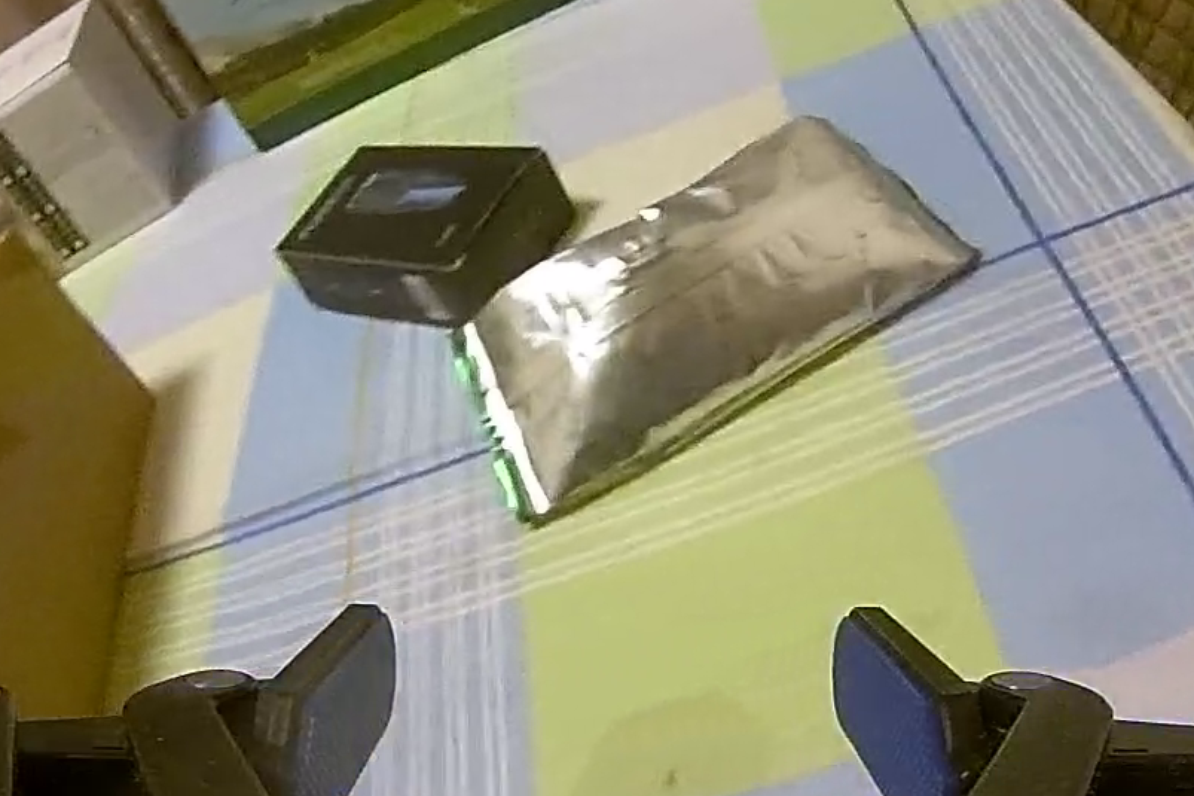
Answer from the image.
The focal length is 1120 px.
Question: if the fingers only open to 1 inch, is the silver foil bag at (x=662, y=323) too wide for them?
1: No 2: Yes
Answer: 2

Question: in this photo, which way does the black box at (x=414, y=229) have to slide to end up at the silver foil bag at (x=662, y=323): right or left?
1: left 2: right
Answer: 2

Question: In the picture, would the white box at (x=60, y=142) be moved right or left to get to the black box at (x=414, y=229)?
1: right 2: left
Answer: 1

